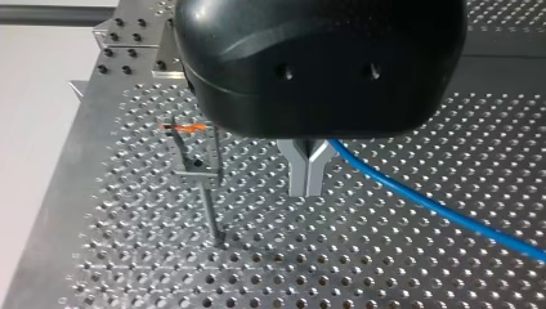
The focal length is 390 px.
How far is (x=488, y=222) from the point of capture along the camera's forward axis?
385mm

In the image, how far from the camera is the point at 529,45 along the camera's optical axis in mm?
524

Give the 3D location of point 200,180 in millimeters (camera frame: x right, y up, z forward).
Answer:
(-53, -10, 267)

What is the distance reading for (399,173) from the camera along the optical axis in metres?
0.411

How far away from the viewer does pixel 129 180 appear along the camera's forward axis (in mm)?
398

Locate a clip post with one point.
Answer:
(207, 198)

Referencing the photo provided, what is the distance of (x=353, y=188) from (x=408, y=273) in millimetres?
96

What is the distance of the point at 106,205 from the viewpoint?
0.384m

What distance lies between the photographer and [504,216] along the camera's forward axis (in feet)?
1.271

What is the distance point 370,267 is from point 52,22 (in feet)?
1.886

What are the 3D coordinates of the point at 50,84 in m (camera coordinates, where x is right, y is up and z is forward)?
(-0.314, 0.114, 0.545)

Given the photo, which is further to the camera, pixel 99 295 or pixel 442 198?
pixel 442 198

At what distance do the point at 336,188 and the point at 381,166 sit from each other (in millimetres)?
57

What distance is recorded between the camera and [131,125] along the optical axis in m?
0.436

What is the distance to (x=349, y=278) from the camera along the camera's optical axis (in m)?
0.351

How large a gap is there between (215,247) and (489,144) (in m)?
0.317

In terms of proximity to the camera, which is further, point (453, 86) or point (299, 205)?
point (453, 86)

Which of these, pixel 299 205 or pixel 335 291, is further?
pixel 299 205

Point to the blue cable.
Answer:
(437,207)
